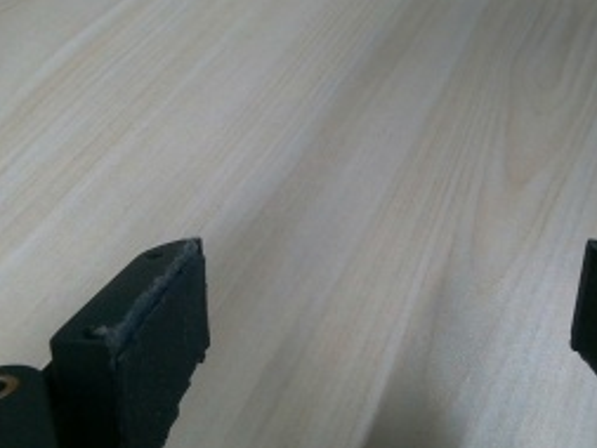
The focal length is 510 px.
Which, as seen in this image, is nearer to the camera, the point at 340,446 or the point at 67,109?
the point at 340,446

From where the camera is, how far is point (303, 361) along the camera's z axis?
130 millimetres

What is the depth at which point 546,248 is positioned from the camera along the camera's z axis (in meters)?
0.151

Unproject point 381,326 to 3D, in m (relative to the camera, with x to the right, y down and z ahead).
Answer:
(0.023, 0.028, 0.136)

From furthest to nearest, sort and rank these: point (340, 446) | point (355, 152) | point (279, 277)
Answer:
1. point (355, 152)
2. point (279, 277)
3. point (340, 446)

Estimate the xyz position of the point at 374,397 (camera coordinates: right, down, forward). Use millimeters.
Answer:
(19, 44, 126)

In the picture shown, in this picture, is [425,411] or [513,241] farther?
[513,241]

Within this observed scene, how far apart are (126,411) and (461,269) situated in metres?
0.106

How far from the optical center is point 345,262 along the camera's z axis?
145 mm

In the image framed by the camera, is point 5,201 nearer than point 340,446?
No

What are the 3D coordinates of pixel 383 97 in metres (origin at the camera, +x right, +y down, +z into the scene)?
(0.031, -0.045, 0.180)

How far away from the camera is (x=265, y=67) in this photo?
185 mm

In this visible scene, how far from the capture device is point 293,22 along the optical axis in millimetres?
198

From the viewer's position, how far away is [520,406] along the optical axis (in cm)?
12.5

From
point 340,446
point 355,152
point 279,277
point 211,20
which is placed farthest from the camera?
point 211,20

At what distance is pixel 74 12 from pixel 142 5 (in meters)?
0.024

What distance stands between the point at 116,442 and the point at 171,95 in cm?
13.1

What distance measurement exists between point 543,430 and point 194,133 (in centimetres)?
13.3

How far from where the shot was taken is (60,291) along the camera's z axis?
0.137 metres

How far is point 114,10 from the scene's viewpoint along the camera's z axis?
195 millimetres

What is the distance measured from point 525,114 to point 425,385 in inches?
4.30

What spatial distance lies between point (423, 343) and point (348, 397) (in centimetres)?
2.5

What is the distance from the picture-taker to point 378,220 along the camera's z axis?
153mm
